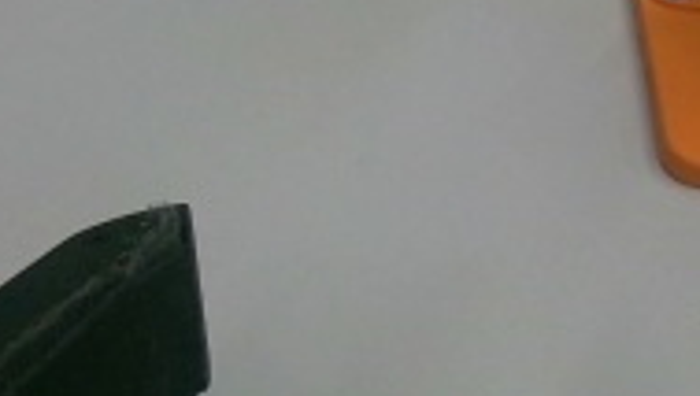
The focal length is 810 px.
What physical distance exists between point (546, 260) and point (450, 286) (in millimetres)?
33

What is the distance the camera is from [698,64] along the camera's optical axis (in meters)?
0.307

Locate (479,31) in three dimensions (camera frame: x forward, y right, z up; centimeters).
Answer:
(34.2, 5.6, 7.2)

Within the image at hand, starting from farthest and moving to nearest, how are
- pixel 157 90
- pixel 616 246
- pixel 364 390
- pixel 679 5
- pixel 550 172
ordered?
pixel 679 5, pixel 157 90, pixel 550 172, pixel 616 246, pixel 364 390

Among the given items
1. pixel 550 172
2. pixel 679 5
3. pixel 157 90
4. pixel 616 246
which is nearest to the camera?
pixel 616 246

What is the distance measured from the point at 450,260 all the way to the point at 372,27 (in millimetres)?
130

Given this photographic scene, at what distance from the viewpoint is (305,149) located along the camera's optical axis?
28.7 cm

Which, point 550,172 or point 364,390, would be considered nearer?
point 364,390

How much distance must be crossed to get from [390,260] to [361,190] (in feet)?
0.103

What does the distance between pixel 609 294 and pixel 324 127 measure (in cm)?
11.8

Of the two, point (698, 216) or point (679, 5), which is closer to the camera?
point (698, 216)

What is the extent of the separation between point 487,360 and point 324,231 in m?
0.068

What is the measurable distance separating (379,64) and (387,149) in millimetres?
51

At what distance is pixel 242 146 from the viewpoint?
28.8 cm

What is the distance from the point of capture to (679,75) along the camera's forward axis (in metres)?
0.301

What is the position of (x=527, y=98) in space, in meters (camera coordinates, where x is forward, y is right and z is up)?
(0.309, 0.070, 0.039)

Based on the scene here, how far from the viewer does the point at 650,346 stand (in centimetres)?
22.6

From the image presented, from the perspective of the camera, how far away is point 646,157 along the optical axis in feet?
0.932

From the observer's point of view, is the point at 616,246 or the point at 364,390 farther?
the point at 616,246

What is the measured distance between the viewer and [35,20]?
1.118ft

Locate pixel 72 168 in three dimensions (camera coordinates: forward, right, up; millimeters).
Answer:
(281, -86, 10)

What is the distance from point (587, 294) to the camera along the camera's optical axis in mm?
240

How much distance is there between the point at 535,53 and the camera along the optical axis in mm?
331
